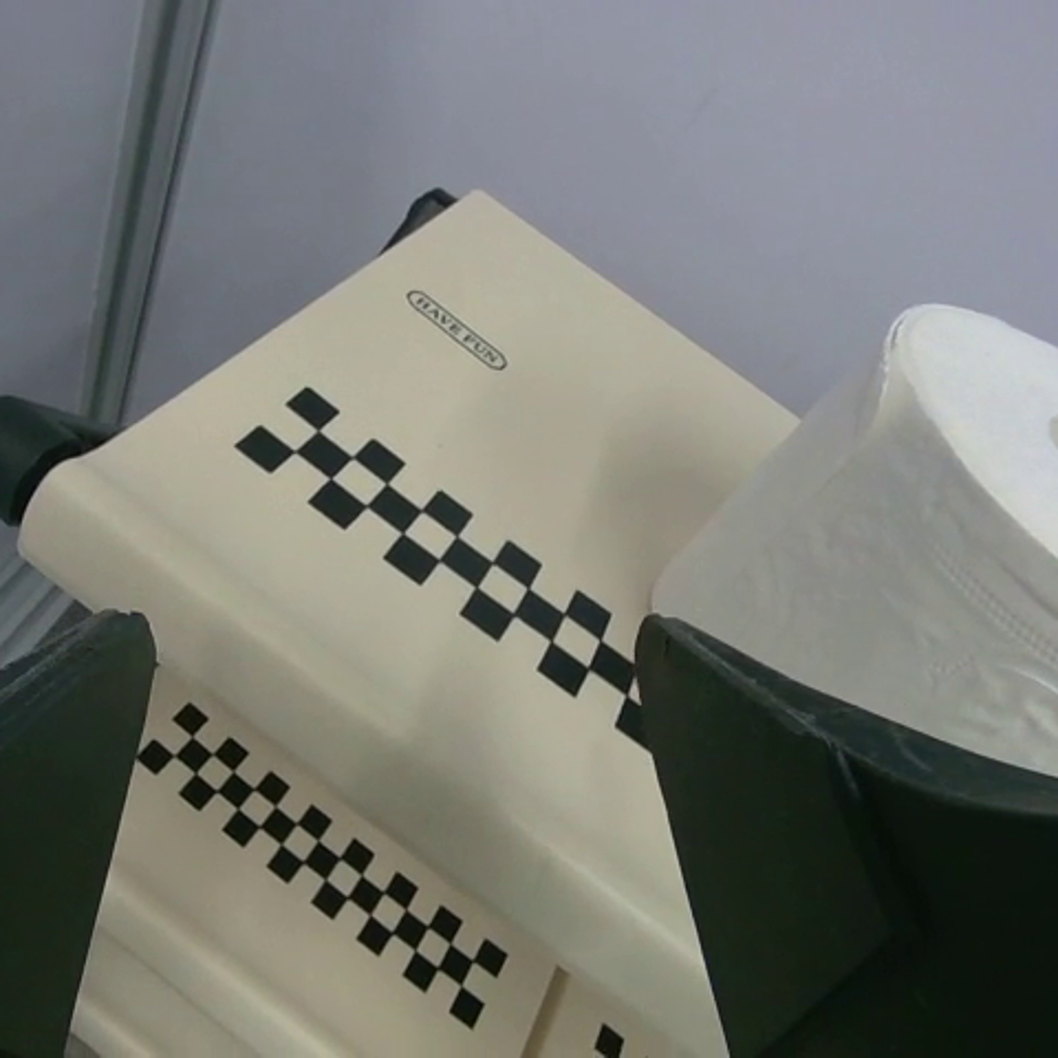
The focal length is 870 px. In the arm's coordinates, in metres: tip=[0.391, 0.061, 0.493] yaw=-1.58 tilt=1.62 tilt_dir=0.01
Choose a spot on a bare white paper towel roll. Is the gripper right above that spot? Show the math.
Bare white paper towel roll: pixel (911, 560)
Where the gripper would land: (124, 1035)
Error right in the picture ≈ 0.099 m
Error up in the picture ≈ 0.024 m
Picture right, in the arm's axes = (cos(yaw), sin(yaw)) = (cos(-1.58), sin(-1.58)) = (-0.009, -1.000)
Picture up, in the arm's axes = (-sin(yaw), cos(yaw)) = (1.000, -0.009)
Move = error right * picture right + error up * picture up = 0.099 * (-0.009, -1.000) + 0.024 * (1.000, -0.009) = (0.023, -0.099) m
Goal = tip + move = (0.391, 0.061) + (0.023, -0.099) = (0.414, -0.038) m
Distance to move = sqrt(0.023^2 + (-0.099)^2) = 0.102 m
Lined up (within 0.02 m)? 0.102 >= 0.02, so no
